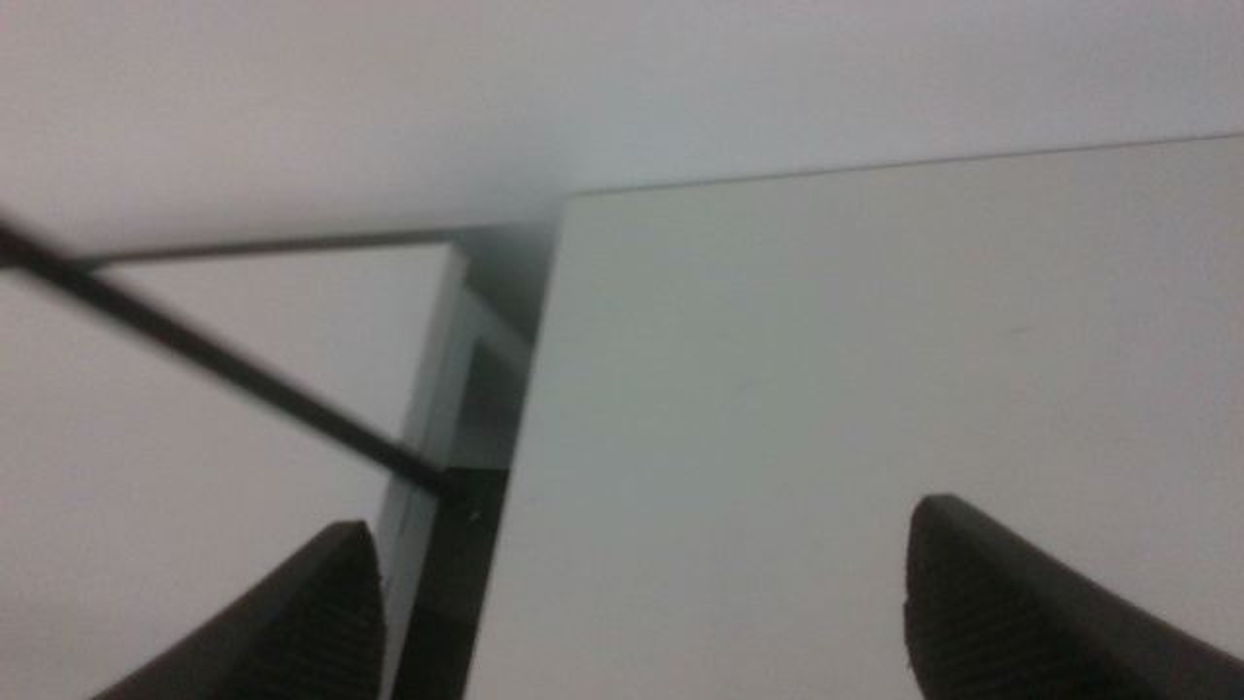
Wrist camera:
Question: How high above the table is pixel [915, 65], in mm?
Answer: 86mm

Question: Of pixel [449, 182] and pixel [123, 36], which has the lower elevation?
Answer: pixel [449, 182]

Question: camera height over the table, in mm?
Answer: 465mm

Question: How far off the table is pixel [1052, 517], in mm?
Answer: 0mm

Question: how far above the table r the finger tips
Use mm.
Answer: 352mm

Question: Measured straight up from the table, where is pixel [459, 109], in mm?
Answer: 103mm

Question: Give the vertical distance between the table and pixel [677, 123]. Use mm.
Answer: 64mm

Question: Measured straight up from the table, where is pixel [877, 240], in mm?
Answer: 0mm

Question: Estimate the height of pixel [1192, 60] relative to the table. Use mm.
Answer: 62mm

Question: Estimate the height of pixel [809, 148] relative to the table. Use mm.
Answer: 27mm

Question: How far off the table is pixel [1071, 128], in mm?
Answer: 17mm

